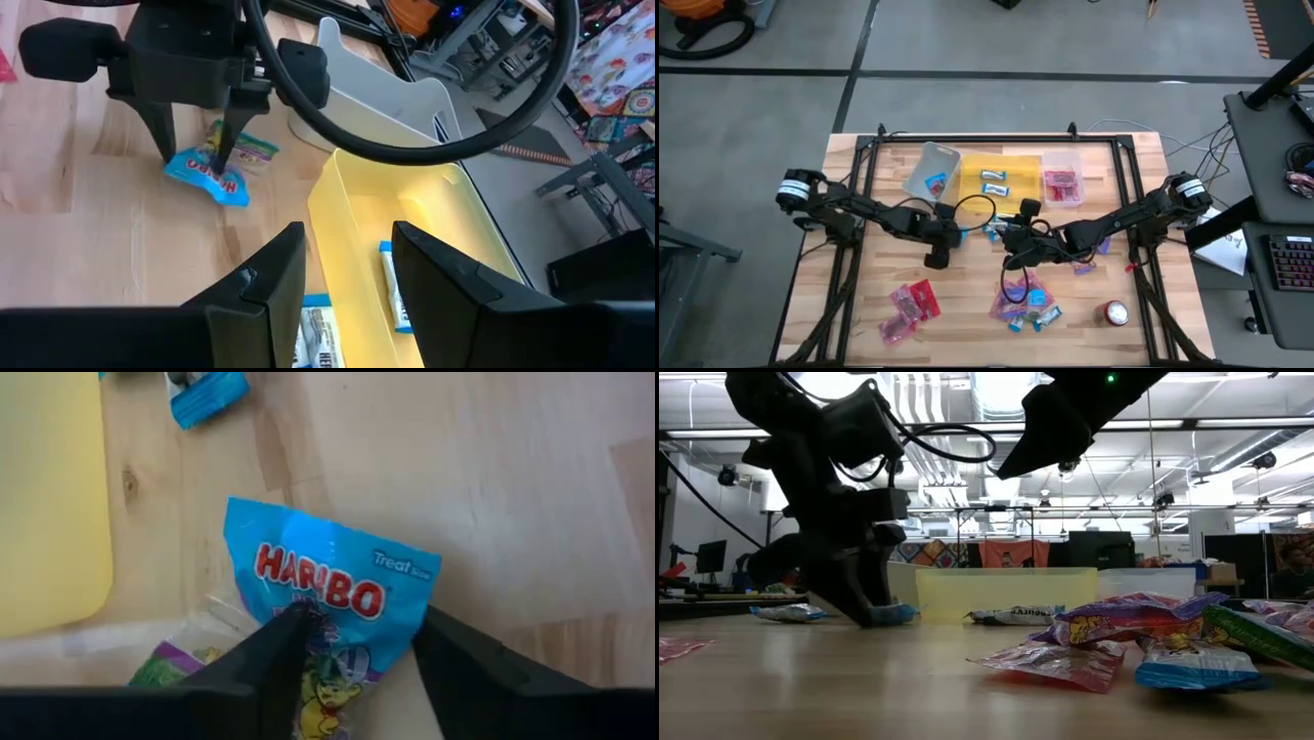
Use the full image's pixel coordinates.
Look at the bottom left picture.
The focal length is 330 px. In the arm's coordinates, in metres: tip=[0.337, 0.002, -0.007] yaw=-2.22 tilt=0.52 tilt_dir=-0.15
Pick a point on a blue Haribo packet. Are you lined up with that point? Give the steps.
Blue Haribo packet: at (333, 581)
Going straight down, the gripper lands at: (361, 617)
Gap right in the image ~ -0.003 m
Gap up in the image ~ 0.011 m
Image right, in the arm's axes = (cos(yaw), sin(yaw)) = (cos(-2.22), sin(-2.22)) = (-0.605, -0.797)
Image up, in the arm's axes = (-sin(yaw), cos(yaw)) = (0.797, -0.605)
Move = gap right * image right + gap up * image up = -0.003 * (-0.605, -0.797) + 0.011 * (0.797, -0.605) = (0.011, -0.004) m
Goal = tip + move = (0.337, 0.002) + (0.011, -0.004) = (0.348, -0.002) m
Length of the move = sqrt(0.011**2 + (-0.004)**2) = 0.012 m
Lined up (within 0.02 m)? 0.012 < 0.02, so yes
